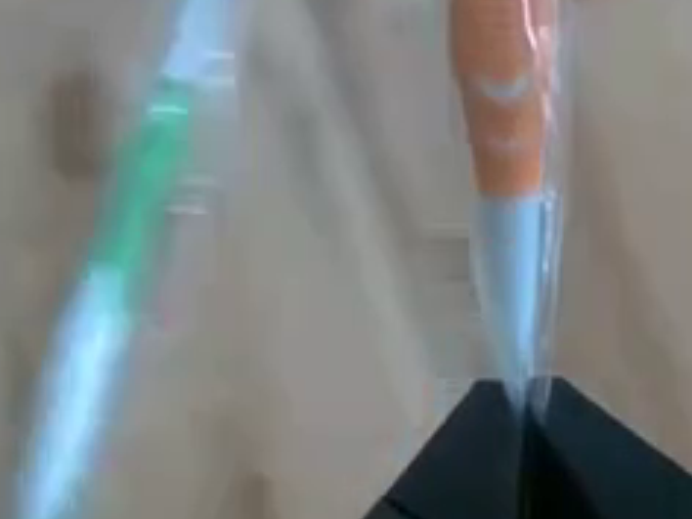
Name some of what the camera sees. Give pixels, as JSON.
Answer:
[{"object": "orange-handled toothbrush", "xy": [497, 45]}, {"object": "wrapped toothbrush", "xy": [511, 321]}]

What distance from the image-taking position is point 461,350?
22.0cm

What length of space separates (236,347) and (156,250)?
1.23 inches

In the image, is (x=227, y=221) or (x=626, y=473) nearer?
(x=626, y=473)

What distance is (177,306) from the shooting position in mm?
231

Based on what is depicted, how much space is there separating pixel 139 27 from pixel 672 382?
16.0 centimetres

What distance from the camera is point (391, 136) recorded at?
236 millimetres

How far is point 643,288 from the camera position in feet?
0.715

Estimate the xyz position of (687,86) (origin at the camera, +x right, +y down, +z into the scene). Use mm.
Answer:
(85, -43, 230)

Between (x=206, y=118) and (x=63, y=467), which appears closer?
(x=63, y=467)

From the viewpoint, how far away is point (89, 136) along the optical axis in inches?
9.68

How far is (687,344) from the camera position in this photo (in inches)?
8.39

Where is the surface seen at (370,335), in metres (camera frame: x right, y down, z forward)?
(0.006, 0.018, 0.223)

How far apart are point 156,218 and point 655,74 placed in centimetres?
12.8

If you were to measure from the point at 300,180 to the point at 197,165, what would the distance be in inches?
1.02

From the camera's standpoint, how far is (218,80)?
246mm

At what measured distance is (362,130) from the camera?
238 mm

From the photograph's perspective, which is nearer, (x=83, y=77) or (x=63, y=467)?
(x=63, y=467)
